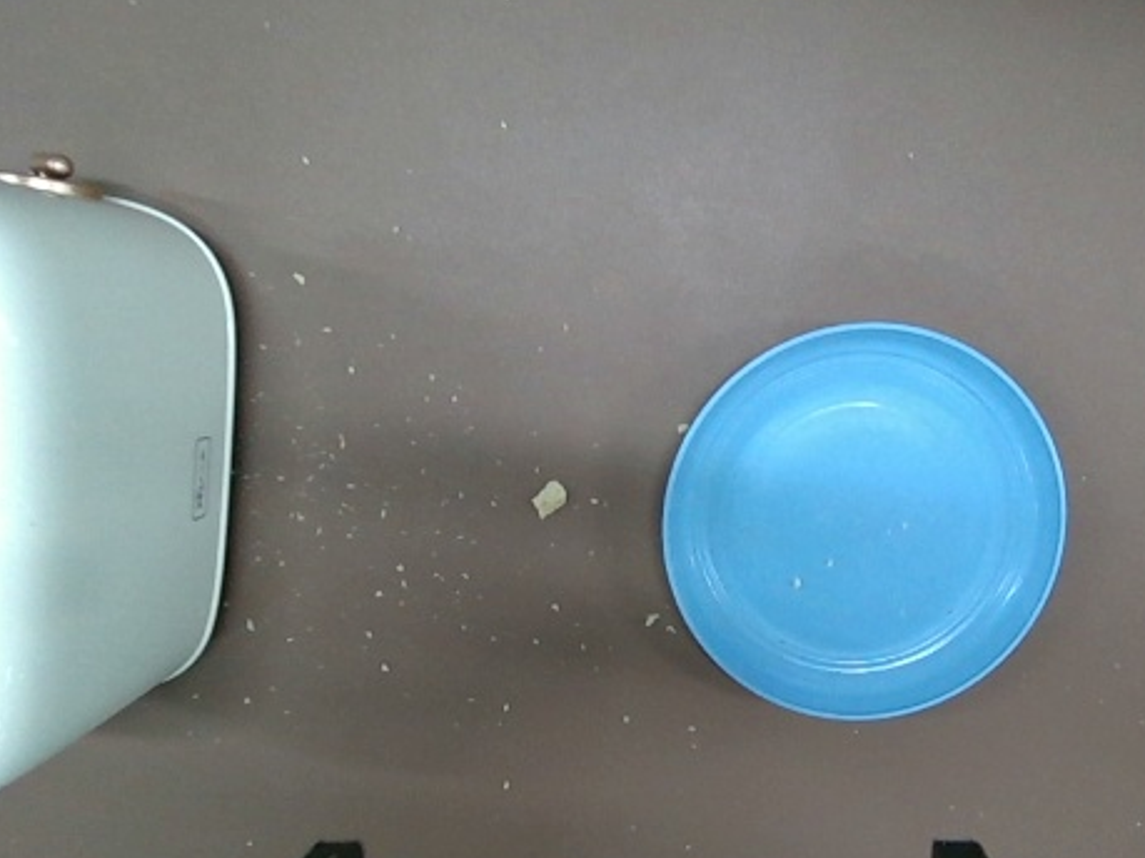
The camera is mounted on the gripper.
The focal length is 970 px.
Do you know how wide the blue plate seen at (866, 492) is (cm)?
19.8 centimeters.
